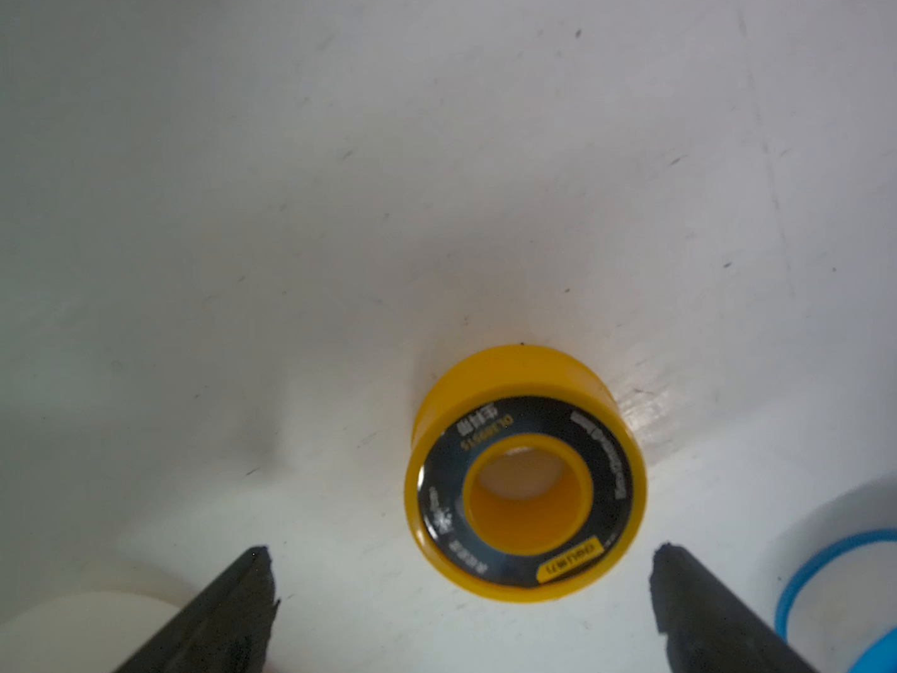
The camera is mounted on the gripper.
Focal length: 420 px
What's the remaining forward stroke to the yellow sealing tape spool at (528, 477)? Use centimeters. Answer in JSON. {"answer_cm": 1.8}
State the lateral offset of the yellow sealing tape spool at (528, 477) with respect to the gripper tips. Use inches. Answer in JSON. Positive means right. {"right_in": 0.5}
